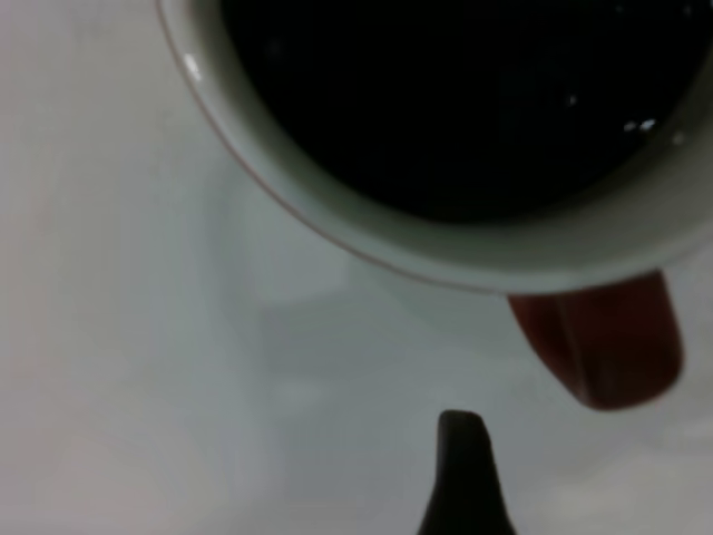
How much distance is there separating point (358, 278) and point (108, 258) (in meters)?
0.069

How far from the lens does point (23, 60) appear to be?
0.169 metres

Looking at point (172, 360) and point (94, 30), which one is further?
point (172, 360)

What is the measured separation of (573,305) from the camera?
0.186 metres

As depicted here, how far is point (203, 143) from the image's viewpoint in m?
0.178

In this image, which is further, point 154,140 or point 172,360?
point 172,360

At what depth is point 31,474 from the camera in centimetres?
20.7

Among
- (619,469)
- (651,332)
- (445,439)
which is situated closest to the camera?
(445,439)

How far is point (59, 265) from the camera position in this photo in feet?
0.612

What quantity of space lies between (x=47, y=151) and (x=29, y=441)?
0.288 ft

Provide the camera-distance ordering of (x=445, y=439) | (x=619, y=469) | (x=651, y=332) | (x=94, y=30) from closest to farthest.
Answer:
1. (x=445, y=439)
2. (x=94, y=30)
3. (x=651, y=332)
4. (x=619, y=469)

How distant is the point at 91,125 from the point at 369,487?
13.5cm

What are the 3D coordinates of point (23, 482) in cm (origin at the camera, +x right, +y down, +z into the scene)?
(-9.9, 6.3, 20.8)

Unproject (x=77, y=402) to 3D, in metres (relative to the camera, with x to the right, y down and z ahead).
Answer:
(-0.080, 0.038, 0.200)

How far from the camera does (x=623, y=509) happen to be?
224mm

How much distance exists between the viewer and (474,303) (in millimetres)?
197

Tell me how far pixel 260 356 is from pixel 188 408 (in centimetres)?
2.7

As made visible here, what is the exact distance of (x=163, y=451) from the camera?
0.680ft

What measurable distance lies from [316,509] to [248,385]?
1.94 inches

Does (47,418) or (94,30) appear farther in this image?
(47,418)

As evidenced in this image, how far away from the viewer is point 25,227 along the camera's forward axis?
0.182m

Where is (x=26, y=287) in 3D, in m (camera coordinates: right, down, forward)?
(-0.089, 0.004, 0.188)

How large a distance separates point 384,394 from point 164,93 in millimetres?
106
